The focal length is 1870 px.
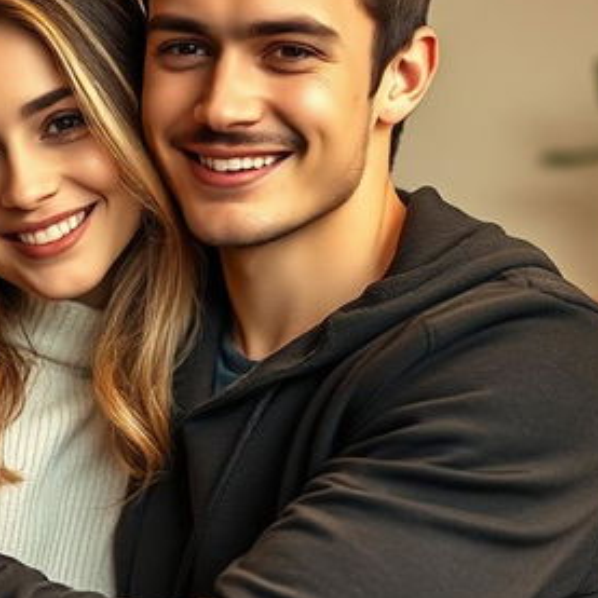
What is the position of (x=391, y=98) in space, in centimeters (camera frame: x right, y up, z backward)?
(7, 16, -153)

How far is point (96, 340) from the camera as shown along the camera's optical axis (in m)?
1.59

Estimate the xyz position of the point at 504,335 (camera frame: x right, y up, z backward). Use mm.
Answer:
(138, -25, -1285)

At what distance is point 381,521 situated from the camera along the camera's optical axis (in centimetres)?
119

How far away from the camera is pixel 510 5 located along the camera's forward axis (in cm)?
396

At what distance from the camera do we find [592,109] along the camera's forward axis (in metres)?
3.87

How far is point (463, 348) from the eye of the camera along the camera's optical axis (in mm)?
1290

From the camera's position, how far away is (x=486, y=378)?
4.10ft

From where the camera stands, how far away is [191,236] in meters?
1.59

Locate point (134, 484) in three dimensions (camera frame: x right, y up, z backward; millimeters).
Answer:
(-134, -152, -1531)

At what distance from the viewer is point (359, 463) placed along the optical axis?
4.07 ft

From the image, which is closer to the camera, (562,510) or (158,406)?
(562,510)

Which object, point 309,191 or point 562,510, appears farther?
point 309,191

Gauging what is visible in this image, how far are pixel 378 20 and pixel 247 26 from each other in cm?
12

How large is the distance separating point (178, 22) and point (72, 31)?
0.11 m

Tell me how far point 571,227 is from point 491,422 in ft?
8.95

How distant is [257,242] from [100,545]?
286 mm

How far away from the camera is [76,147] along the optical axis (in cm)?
154

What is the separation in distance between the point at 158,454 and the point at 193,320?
138 millimetres
